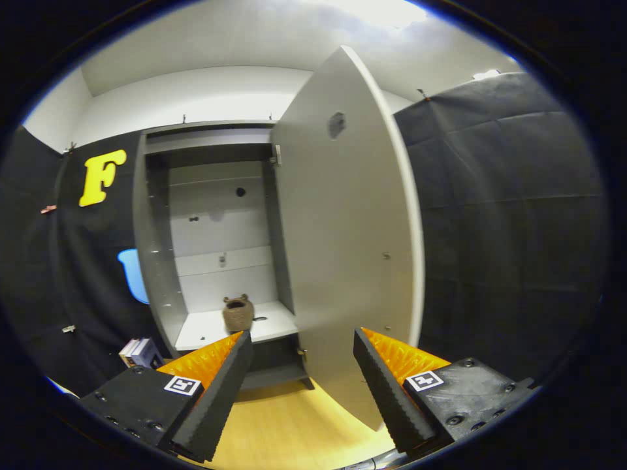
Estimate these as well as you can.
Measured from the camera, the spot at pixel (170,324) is thirty-nine centimetres away.
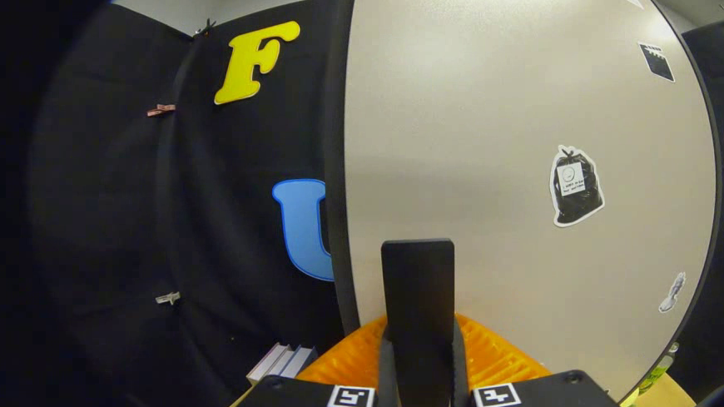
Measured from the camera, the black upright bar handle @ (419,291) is twelve centimetres away.
